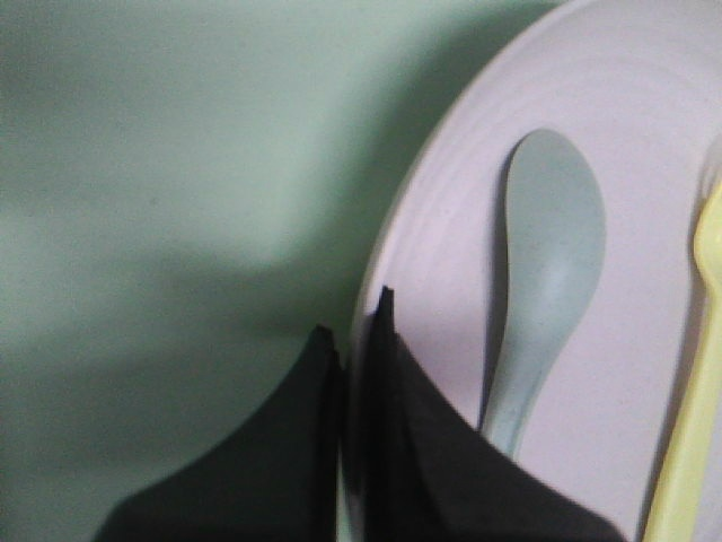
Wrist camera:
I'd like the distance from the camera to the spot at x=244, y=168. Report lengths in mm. The spot at x=244, y=168 sits about 140 mm away.
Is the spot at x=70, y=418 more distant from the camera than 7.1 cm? Yes.
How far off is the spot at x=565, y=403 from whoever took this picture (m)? The depth is 0.177 m.
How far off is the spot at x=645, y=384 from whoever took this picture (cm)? 19.2 cm from the camera.
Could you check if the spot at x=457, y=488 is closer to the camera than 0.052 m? No.
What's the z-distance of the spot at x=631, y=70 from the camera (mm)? Depth: 169 mm.
